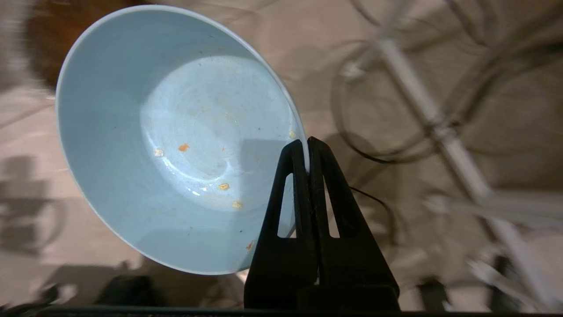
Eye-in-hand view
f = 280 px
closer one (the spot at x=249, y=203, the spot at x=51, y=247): The spot at x=249, y=203.
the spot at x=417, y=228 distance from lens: 0.618 m.
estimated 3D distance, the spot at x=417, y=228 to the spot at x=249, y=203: 0.553 m.
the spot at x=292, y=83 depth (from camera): 0.658 m.
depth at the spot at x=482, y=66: 0.643 m.
